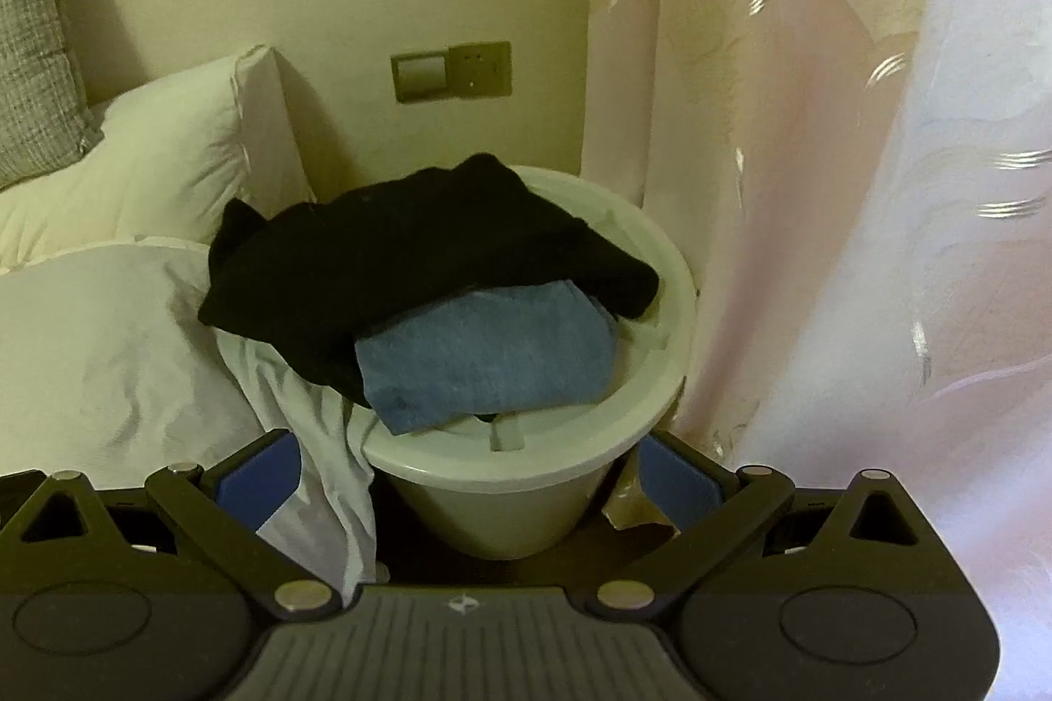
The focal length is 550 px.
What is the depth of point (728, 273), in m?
0.43
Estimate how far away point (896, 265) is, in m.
0.23
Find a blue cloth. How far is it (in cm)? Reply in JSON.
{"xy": [486, 359], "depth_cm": 48.7}
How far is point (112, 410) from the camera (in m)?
0.44
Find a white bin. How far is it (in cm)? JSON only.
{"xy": [522, 475], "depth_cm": 48.7}
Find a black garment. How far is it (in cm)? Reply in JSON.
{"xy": [427, 257], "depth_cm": 52.4}
